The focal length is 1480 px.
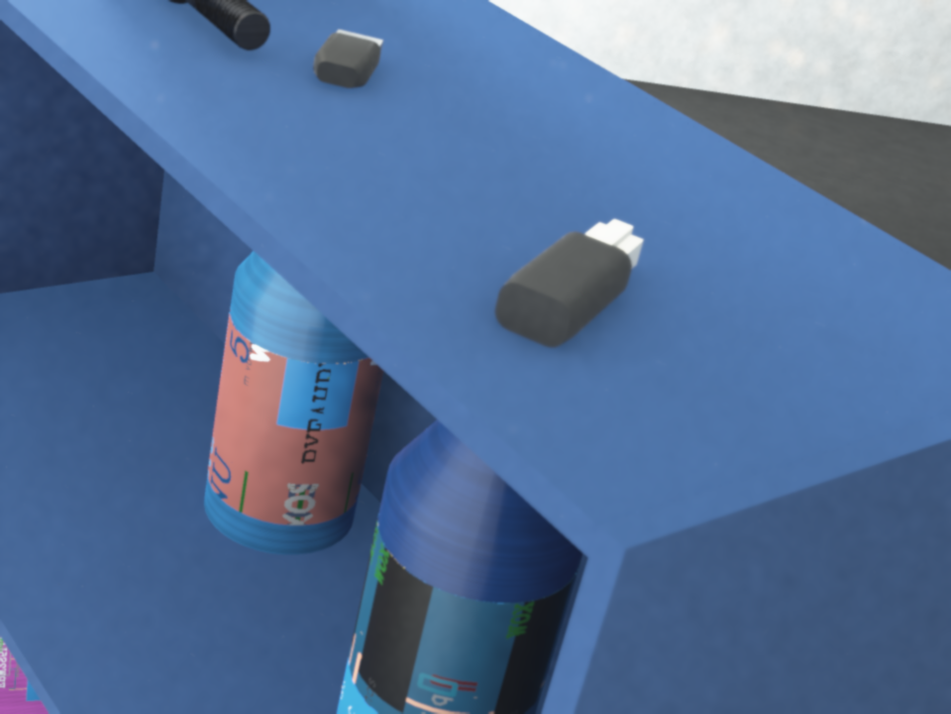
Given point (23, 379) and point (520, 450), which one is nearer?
point (520, 450)

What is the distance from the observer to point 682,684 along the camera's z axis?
299mm

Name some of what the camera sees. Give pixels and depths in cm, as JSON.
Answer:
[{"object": "plug", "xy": [569, 284], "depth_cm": 31.7}]

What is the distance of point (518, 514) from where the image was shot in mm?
429

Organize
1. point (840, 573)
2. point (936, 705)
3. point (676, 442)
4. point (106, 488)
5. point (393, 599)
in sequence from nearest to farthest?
point (676, 442) < point (840, 573) < point (936, 705) < point (393, 599) < point (106, 488)

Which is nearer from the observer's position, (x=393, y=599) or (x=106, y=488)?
(x=393, y=599)

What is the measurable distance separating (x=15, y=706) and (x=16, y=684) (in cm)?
1.4

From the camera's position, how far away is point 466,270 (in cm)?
34.1

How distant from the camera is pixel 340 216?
0.352 metres

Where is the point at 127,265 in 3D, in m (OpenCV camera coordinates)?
(-0.178, -0.047, 0.756)

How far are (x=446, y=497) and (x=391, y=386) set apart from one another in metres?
0.186

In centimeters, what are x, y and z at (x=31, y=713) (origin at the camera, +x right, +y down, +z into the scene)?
(-21.0, 16.8, 69.9)

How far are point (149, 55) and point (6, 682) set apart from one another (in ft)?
1.240

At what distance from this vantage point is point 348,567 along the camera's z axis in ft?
1.943

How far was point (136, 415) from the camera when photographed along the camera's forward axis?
654 millimetres

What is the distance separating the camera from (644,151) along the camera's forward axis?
0.431m

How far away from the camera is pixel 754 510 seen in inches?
11.01

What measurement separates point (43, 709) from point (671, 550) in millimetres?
511
